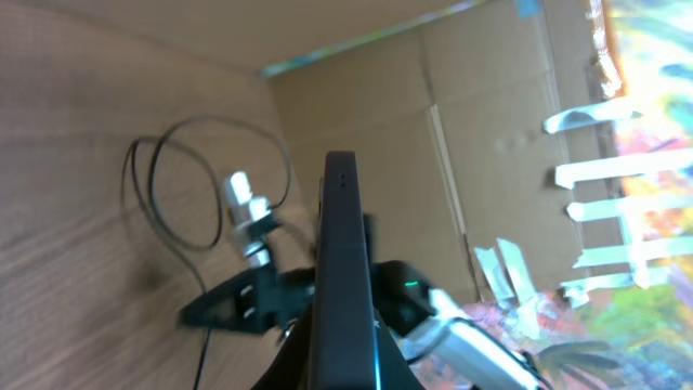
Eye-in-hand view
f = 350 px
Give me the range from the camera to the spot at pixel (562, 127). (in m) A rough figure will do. 0.91 meters
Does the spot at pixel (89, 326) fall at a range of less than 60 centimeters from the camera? yes
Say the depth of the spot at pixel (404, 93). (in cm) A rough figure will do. 97 centimeters
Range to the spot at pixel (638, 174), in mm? 898 millimeters
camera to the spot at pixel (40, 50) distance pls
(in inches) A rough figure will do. 16 inches
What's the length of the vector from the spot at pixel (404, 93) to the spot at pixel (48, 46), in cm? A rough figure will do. 76 centimeters
